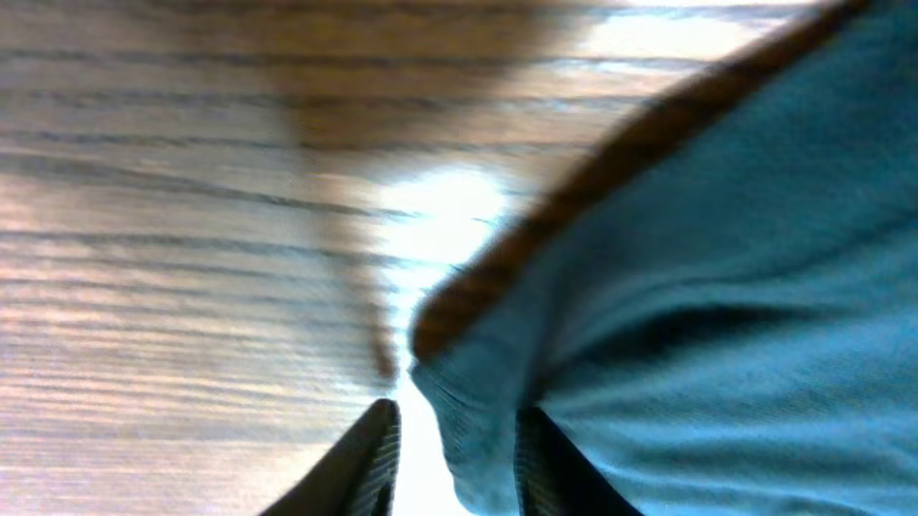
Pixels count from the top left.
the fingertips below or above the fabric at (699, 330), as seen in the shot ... Below.
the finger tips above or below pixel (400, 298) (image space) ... Below.
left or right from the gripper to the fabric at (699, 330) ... Right.
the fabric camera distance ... 8.0 centimeters.
